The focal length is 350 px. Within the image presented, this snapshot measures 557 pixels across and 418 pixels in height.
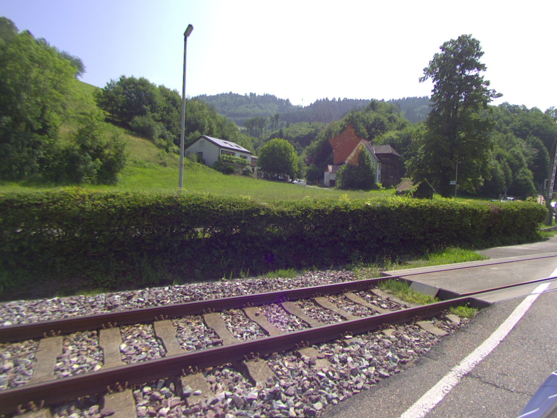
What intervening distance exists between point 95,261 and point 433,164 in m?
61.8

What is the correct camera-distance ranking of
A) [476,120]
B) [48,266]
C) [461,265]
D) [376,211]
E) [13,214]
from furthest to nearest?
[476,120], [376,211], [461,265], [48,266], [13,214]

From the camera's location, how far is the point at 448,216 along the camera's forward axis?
10348mm

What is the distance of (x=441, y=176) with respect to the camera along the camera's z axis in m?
60.8

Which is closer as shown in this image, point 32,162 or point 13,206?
point 13,206

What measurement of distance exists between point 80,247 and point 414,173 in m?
67.7

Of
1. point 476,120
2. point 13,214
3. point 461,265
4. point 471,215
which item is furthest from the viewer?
point 476,120

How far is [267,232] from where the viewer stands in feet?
29.1

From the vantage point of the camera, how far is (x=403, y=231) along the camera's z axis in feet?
31.5

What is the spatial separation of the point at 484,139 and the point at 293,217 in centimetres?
5807

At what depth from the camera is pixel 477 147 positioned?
57.1m

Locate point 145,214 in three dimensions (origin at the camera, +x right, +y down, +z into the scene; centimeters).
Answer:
(-254, 9, 668)

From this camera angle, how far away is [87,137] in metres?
42.5

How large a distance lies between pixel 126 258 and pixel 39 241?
4.67 feet

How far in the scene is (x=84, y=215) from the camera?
617 centimetres

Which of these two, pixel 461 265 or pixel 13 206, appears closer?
pixel 13 206

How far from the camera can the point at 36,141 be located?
3839cm

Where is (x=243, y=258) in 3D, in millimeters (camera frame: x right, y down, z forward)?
(-779, 1070, 7752)

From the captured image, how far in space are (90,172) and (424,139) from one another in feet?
186

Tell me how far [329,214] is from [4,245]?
20.7 ft

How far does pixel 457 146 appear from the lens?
183 ft

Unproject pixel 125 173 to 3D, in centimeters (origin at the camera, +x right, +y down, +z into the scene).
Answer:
(-2357, -531, 5395)

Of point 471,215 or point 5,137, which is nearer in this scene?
point 471,215
